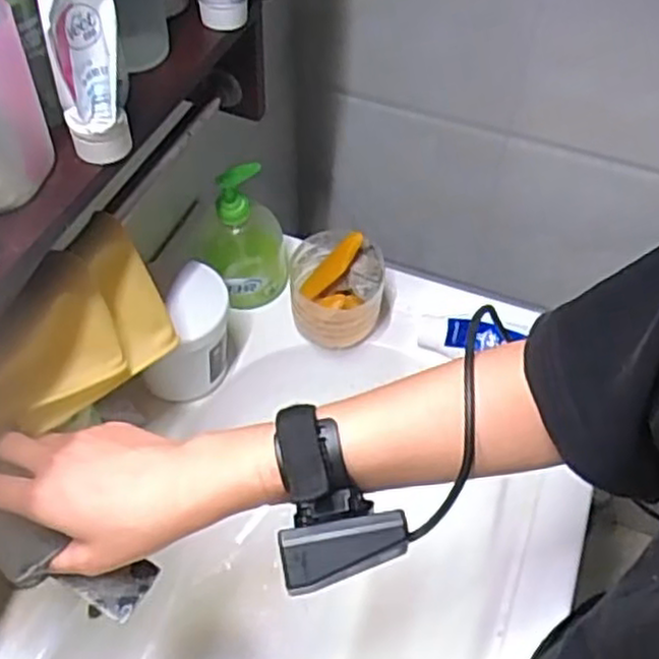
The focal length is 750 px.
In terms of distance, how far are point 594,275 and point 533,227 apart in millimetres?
110

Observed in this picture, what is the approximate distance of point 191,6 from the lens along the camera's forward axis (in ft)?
1.729

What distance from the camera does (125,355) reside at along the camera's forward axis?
1.775 ft

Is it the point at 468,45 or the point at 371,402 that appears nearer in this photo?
the point at 371,402

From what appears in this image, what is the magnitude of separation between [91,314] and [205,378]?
0.215 m

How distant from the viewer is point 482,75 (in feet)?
2.992

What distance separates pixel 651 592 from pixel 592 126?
2.351 ft

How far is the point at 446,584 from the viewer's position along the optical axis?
66.0 cm

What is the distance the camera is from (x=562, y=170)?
963 millimetres

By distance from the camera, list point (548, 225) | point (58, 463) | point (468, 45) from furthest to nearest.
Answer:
point (548, 225) → point (468, 45) → point (58, 463)

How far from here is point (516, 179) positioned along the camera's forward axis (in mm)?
1003

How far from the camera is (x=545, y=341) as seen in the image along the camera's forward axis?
39.2 centimetres

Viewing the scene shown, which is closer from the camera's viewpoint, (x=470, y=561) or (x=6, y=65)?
(x=6, y=65)

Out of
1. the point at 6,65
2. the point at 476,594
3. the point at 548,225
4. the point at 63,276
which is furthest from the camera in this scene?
the point at 548,225

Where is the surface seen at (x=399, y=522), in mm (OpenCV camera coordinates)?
(37, 103, 410)

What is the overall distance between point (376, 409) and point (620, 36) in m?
0.637

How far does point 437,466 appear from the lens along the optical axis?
0.407 metres

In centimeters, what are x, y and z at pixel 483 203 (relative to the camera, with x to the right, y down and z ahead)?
(21.7, -17.7, 105.0)

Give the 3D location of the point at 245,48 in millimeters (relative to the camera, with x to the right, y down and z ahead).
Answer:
(-67, -223, 586)

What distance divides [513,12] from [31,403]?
0.684 m

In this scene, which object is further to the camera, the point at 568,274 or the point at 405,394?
the point at 568,274

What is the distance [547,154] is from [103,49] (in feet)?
2.220

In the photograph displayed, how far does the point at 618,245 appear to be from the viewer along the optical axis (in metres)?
1.001
